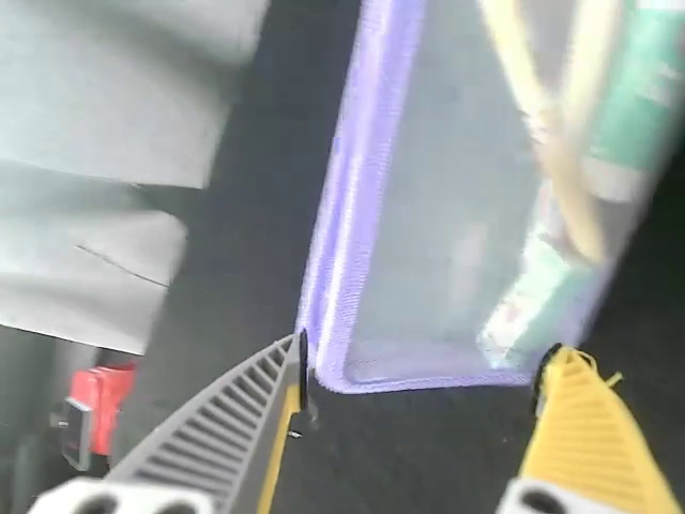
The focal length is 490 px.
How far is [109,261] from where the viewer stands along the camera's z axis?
521 millimetres

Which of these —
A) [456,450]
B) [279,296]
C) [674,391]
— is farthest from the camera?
[279,296]

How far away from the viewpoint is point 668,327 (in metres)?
0.20

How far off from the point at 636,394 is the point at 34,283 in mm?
520

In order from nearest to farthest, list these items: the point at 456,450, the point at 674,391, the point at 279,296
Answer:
the point at 674,391
the point at 456,450
the point at 279,296

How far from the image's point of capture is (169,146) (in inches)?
18.40

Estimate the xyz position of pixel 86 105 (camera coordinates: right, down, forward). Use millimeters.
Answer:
(-223, -134, 446)

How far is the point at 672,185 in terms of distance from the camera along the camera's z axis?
0.21m

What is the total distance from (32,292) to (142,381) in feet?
0.60

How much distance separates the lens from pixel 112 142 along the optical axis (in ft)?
1.49

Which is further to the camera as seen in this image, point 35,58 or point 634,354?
point 35,58

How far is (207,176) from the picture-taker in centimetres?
50.8

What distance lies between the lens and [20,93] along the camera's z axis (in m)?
0.44

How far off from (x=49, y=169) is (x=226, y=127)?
173 mm

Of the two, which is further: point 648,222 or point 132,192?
point 132,192

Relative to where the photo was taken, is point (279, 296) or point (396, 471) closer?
point (396, 471)

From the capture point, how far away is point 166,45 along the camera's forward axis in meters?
0.43

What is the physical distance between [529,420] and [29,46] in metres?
0.49

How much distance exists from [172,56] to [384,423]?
0.35 m

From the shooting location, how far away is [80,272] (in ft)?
1.68

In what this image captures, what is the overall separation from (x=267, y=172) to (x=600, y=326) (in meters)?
0.32

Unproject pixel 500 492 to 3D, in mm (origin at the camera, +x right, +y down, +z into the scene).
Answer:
(87, 122, 249)

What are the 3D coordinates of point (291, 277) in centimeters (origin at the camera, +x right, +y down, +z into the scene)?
(-3.3, 2.1, 41.1)
